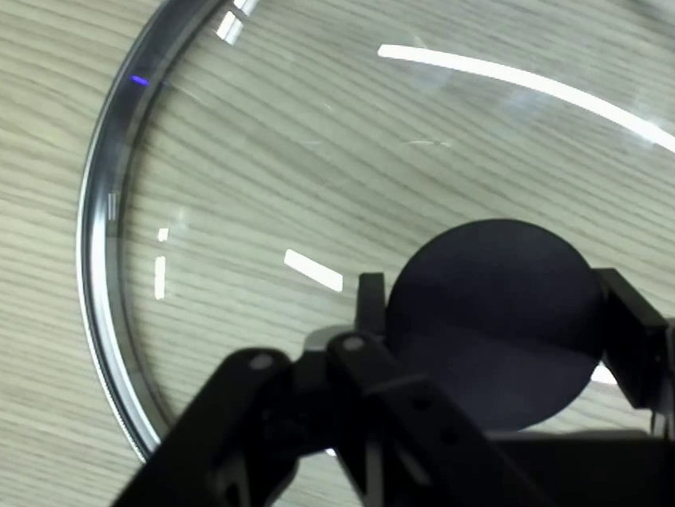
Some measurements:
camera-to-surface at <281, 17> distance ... 22 cm
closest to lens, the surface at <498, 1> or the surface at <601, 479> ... the surface at <601, 479>
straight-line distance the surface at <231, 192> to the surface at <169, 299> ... 5 cm
